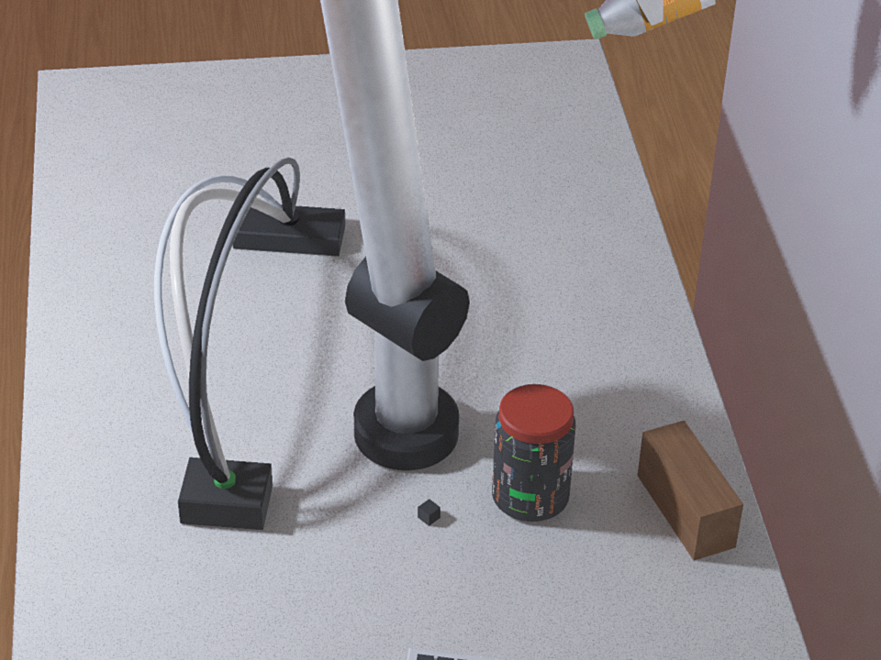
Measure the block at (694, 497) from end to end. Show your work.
Real size ≈ 14.5 cm
Edges: (650, 430), (729, 549)
Size in the image = √((729 − 650)² + (549 − 430)²) = 143 px
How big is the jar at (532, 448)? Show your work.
Real size ≈ 14.3 cm
Edges: (526, 521), (539, 384)
Size in the image = √((539 − 526)² + (521 − 384)²) = 138 px
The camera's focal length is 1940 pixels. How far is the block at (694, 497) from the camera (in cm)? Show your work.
Depth = focal length × real size ÷ size in the image = 1940 × 14.5 ÷ 143 = 196.7 cm
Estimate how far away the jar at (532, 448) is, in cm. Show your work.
Depth = focal length × real size ÷ size in the image = 1940 × 14.3 ÷ 138 = 201.0 cm
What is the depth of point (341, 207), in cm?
236.0
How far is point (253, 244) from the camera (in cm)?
228.8
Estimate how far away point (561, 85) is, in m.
2.562
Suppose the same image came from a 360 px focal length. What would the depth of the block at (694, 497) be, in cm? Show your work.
Depth = focal length × real size ÷ size in the image = 360 × 14.5 ÷ 143 = 36.5 cm
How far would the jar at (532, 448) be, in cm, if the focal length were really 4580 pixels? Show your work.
Depth = focal length × real size ÷ size in the image = 4580 × 14.3 ÷ 138 = 474.6 cm
